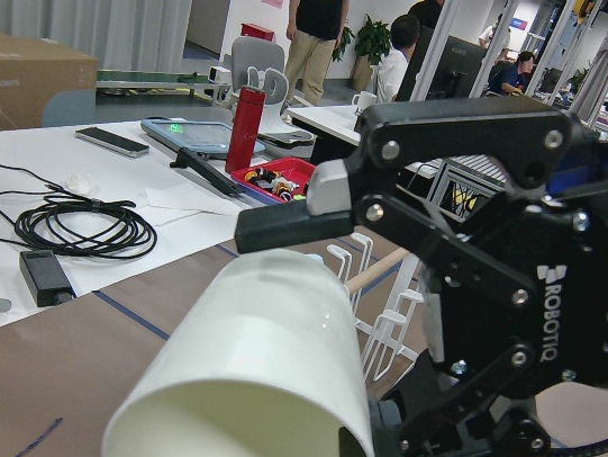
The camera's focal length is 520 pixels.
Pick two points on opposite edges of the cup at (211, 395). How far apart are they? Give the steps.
Real span ≈ 6.7 cm
Edge pixels: (116, 412), (362, 370)
Span in pixels = √((362 - 116)² + (412 - 370)²) = 250 px
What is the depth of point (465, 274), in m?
0.164
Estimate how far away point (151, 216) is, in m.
1.031
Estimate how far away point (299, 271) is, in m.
0.168
